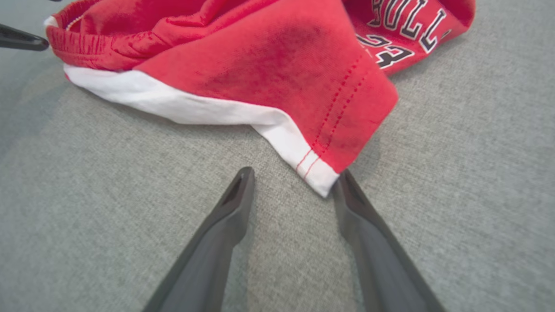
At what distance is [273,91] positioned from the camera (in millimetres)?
102

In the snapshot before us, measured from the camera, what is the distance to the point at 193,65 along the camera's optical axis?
0.107 metres

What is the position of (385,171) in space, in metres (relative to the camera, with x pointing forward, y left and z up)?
(0.101, -0.047, -0.007)

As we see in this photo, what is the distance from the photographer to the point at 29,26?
24.6cm

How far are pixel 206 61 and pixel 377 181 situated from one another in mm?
91

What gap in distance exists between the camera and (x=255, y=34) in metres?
0.091

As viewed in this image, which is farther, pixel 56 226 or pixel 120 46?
pixel 120 46

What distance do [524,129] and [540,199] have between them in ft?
0.116

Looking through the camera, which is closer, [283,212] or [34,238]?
[283,212]

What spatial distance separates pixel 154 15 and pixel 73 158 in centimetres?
10.4

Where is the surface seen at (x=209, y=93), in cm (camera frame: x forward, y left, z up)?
(10.8, 3.1, 2.9)

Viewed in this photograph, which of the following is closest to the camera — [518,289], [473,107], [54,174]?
[518,289]

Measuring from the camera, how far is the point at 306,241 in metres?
0.092

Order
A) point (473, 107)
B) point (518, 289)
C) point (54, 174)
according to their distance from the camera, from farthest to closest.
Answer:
point (54, 174) > point (473, 107) > point (518, 289)

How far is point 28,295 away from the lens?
108 millimetres

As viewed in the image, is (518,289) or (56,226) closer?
(518,289)

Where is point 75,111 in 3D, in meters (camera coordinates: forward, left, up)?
(0.156, 0.136, 0.030)

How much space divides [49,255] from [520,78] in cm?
26.2

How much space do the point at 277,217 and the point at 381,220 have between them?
4.1 centimetres

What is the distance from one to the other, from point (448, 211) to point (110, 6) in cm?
22.6

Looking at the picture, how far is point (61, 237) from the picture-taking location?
11.6 centimetres

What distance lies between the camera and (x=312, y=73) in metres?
0.089

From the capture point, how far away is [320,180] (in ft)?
0.315
